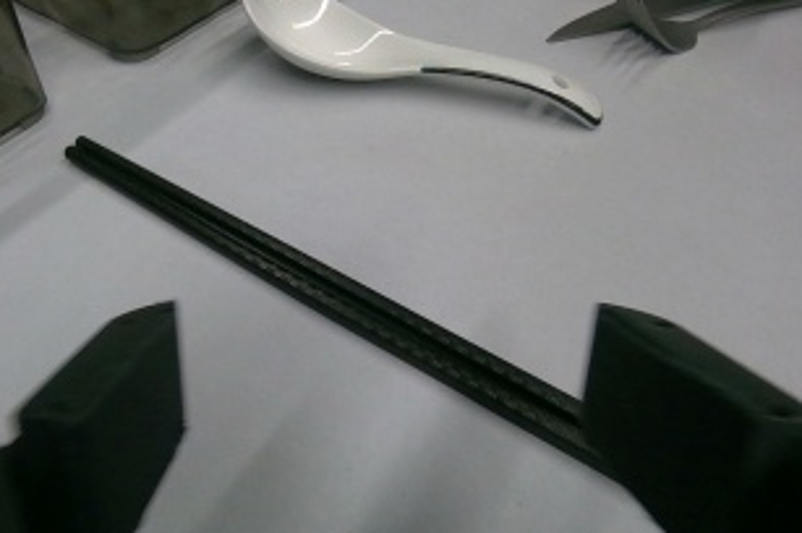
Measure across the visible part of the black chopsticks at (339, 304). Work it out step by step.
True span ≈ 1.2 cm
Edge pixels: (331, 320), (353, 281)
Span in the image = √((353 - 331)² + (320 - 281)²) = 45 px
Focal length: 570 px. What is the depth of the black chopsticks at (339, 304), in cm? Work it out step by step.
Distance from the camera = focal length × true span / span in the image = 570 × 1.2 / 45 = 15.2 cm
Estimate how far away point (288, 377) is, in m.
0.141
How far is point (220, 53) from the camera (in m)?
0.213
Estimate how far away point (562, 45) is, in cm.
23.8
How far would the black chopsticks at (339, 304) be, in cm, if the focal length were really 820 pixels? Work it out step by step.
Distance from the camera = focal length × true span / span in the image = 820 × 1.2 / 45 = 21.9 cm
